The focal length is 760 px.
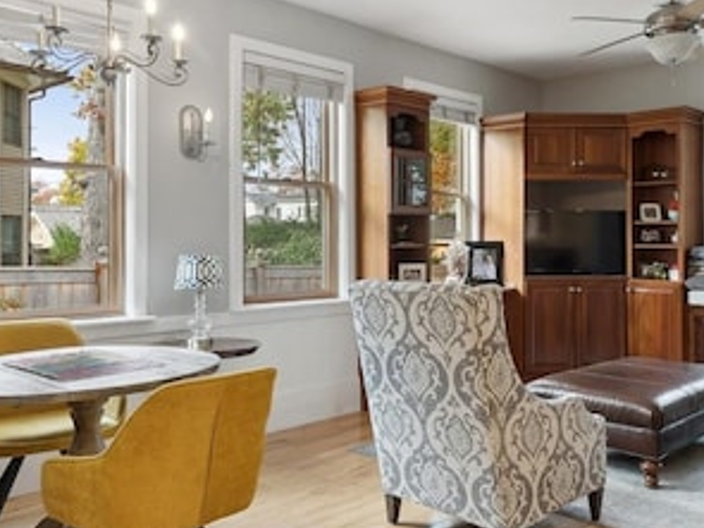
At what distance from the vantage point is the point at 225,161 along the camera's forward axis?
14.9 feet

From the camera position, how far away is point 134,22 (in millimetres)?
4116

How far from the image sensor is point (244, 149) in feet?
15.6

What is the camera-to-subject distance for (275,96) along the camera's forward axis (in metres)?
4.92

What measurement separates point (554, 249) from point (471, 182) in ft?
2.96

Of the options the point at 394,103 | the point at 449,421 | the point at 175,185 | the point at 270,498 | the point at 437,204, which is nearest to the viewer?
the point at 449,421

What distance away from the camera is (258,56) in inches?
185

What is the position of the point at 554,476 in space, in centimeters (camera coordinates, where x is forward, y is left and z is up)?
(292, -78, -81)

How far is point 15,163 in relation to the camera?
12.5 ft

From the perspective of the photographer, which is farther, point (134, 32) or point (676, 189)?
point (676, 189)

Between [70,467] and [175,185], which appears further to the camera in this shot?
[175,185]

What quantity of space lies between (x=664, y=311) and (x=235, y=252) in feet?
10.8

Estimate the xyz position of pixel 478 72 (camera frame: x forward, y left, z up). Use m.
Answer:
(6.41, -1.09, 1.64)

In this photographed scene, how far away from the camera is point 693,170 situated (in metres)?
5.87

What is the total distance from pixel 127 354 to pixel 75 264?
4.37ft

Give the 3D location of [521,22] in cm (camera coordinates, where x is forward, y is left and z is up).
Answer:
(525, -120, 171)

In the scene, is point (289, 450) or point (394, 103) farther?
point (394, 103)

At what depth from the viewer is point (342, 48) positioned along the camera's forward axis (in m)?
5.22

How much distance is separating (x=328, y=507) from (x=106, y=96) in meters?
2.40

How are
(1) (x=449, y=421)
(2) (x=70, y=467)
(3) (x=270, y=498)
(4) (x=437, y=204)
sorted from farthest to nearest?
(4) (x=437, y=204), (3) (x=270, y=498), (1) (x=449, y=421), (2) (x=70, y=467)

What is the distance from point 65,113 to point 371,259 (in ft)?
7.01

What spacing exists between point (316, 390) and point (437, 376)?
236 cm

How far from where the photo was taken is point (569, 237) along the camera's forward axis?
6.15m
